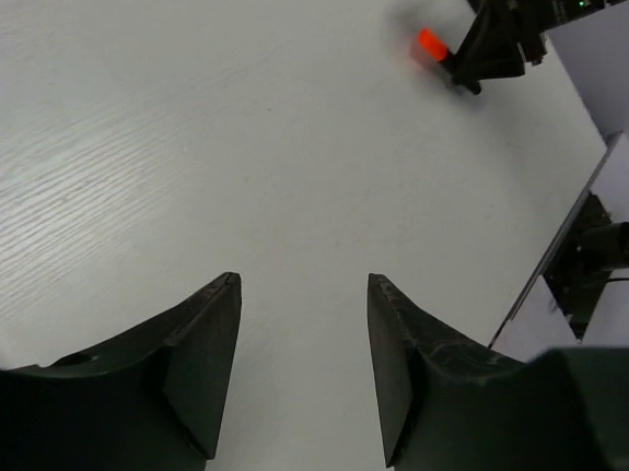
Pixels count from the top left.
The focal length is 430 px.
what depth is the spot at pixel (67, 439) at 54 millimeters
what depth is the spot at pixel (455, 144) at 504 millimeters
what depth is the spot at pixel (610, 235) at 553 millimeters
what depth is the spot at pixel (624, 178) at 714 millimeters
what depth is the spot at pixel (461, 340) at 87 millimeters
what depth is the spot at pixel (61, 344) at 273 millimeters
